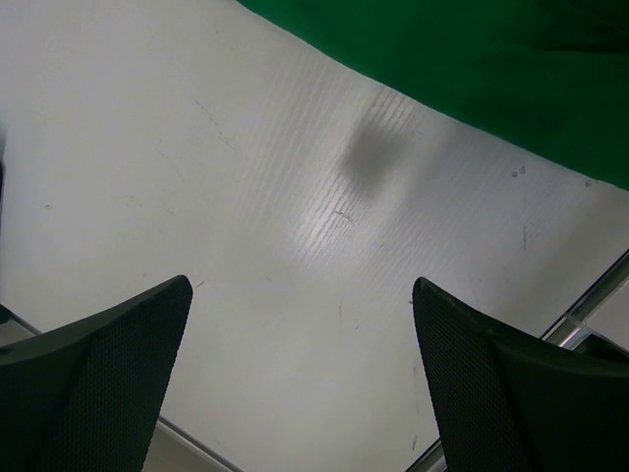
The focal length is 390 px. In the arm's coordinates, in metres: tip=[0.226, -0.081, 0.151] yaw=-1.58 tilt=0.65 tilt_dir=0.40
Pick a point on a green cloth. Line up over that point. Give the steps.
Green cloth: pixel (532, 73)
Spot straight below the gripper: (363, 209)
Gap right in the image ≈ 0.095 m
Gap up in the image ≈ 0.088 m
Image right, in the arm's axes = (cos(yaw), sin(yaw)) = (cos(-1.58), sin(-1.58)) = (-0.009, -1.000)
Image up, in the arm's axes = (-sin(yaw), cos(yaw)) = (1.000, -0.009)
Move = gap right × image right + gap up × image up = 0.095 × (-0.009, -1.000) + 0.088 × (1.000, -0.009) = (0.087, -0.096) m
New position = tip + move = (0.226, -0.081) + (0.087, -0.096) = (0.313, -0.177) m
Distance to move = √(0.087² + (-0.096)²) = 0.130 m
Lined up before the move (within 0.02 m)? 0.130 ≥ 0.02, so no
